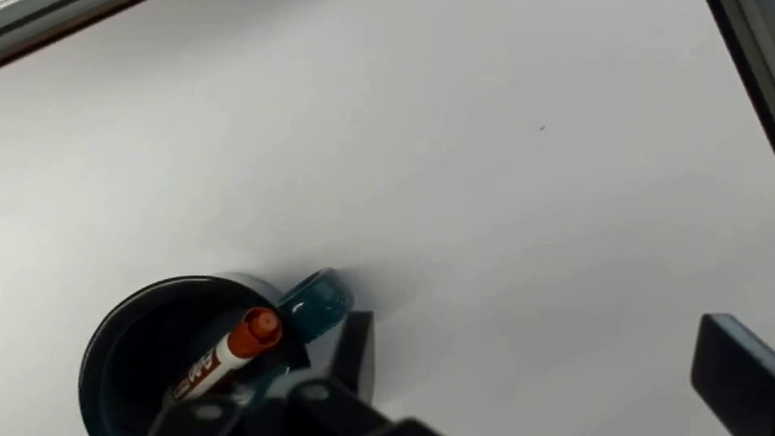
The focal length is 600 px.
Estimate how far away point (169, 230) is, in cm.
36.3
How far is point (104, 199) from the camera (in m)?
0.356
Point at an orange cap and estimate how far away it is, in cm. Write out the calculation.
Position in the image: (254, 335)
Endpoints: (240, 322), (271, 346)
Span in the image = sqrt((271 - 240)^2 + (346 - 322)^2) = 39 px
Real span: about 1.7 cm
Depth = focal length * real span / span in the image = 600 * 1.7 / 39 = 26.2 cm
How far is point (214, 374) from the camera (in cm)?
29.5
